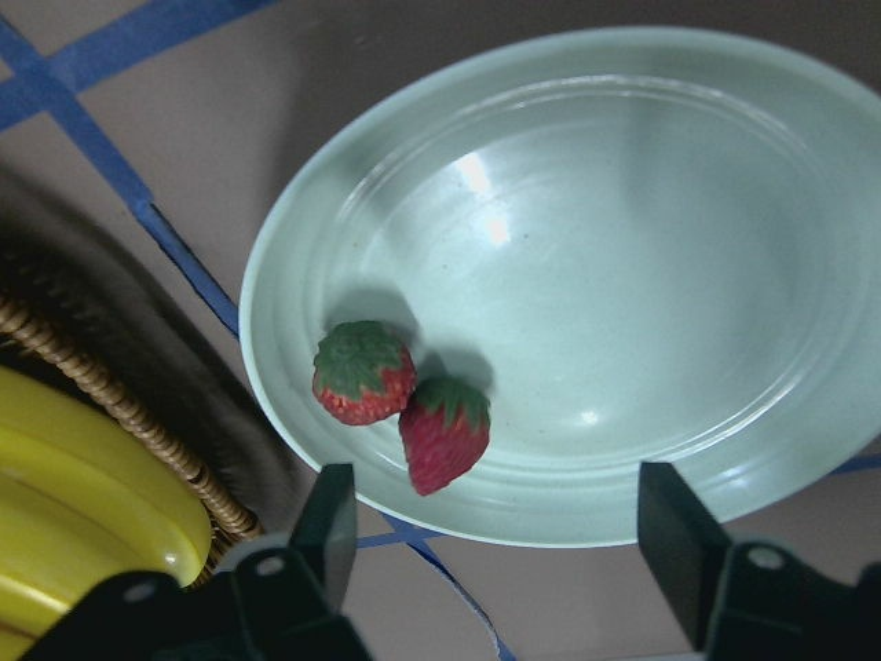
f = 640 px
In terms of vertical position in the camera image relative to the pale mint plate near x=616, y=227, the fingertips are further down.
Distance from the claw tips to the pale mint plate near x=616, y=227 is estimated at 7.5cm.
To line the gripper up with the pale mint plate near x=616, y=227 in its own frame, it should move 3.2cm to the right and 6.2cm up.
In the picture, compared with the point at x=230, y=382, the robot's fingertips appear lower.
